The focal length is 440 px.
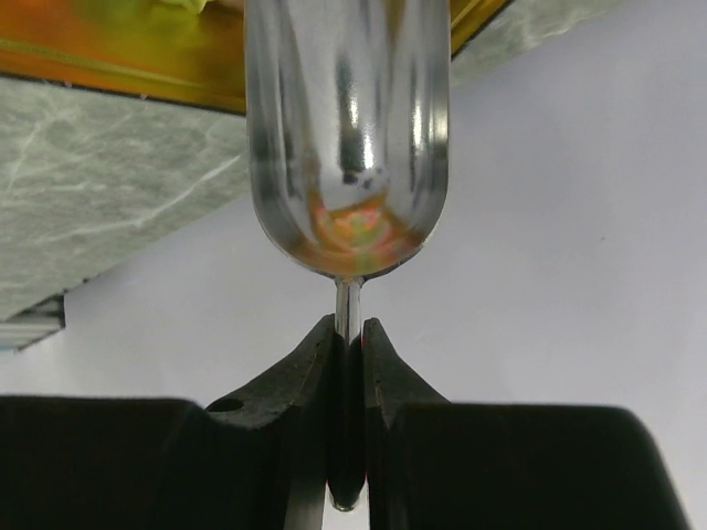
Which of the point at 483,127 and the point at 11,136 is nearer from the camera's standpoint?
the point at 11,136

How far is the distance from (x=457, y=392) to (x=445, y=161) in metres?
0.19

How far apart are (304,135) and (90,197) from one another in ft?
0.68

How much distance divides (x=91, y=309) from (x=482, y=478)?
0.49 metres

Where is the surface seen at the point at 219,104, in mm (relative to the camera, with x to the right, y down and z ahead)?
(-47, -53, 143)

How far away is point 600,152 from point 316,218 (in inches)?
8.56

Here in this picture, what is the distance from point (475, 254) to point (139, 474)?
0.27 m

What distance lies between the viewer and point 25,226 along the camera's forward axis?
0.866 ft

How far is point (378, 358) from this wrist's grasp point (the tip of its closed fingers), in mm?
52

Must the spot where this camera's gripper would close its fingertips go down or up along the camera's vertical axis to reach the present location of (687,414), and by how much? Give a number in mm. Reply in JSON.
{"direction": "down", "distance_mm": 61}

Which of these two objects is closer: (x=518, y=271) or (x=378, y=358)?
(x=378, y=358)

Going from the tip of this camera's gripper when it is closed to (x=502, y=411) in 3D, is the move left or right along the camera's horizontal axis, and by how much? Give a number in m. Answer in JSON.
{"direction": "right", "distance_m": 0.016}

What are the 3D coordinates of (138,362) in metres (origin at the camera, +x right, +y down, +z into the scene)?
(-0.207, 0.092, 0.399)

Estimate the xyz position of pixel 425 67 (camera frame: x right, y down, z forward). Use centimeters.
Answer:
(1.6, -4.9, 10.9)

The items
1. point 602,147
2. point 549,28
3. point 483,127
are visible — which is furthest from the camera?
point 483,127

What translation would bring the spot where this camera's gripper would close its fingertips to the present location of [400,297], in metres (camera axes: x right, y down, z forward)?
(0.031, 0.005, 0.149)

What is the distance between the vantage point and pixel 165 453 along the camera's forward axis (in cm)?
3.2

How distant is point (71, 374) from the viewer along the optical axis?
1.446 ft

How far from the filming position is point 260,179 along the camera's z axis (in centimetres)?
11.5

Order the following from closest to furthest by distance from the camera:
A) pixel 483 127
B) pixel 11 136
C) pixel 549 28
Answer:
pixel 11 136, pixel 549 28, pixel 483 127

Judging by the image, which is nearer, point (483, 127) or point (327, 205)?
point (327, 205)

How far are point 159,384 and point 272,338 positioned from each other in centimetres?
13.0

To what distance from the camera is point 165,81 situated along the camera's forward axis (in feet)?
0.43

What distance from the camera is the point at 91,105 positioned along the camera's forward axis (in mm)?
190

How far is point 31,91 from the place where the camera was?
0.572ft

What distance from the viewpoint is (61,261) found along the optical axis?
1.052 feet

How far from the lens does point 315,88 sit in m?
0.10
